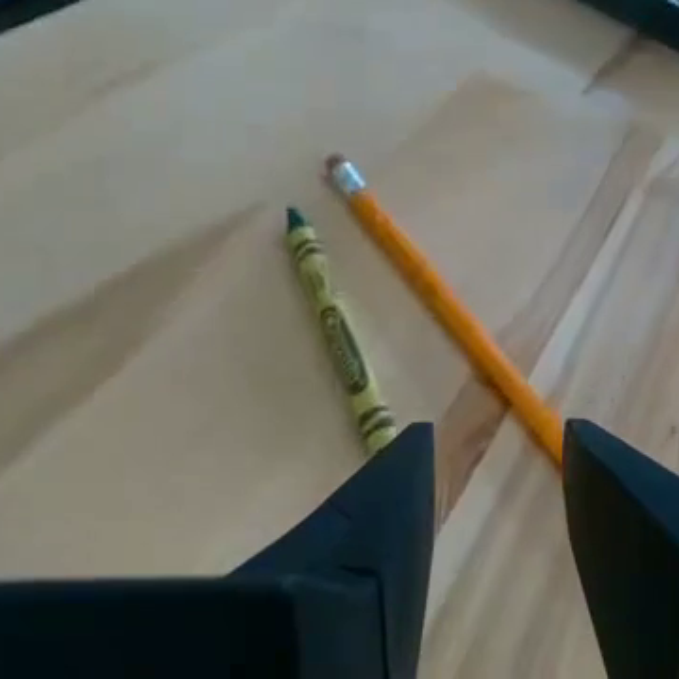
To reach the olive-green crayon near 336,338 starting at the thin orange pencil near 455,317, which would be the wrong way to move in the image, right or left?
right
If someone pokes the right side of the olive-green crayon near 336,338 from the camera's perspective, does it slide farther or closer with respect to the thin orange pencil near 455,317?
farther
